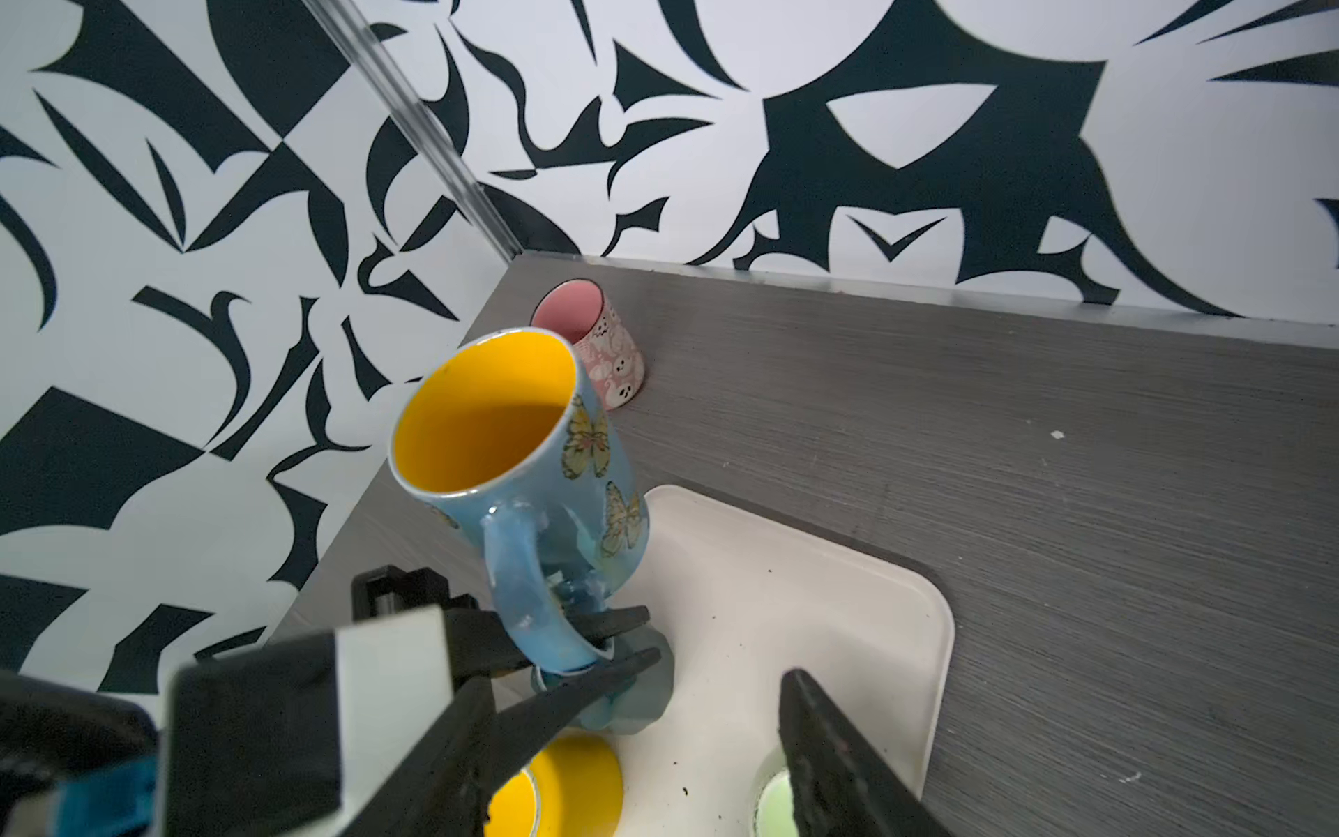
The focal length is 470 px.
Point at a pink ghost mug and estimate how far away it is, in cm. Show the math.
Location: (574, 309)
Edges: (551, 290), (638, 388)
Apparent size = √((638 - 551)² + (388 - 290)²) = 131 px
Real size ≈ 13.5 cm
Distance = focal length × real size / apparent size = 470 × 13.5 / 131 = 48.4 cm
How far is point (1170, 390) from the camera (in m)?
0.35
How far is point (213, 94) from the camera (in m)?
0.49
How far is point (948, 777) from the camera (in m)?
0.30
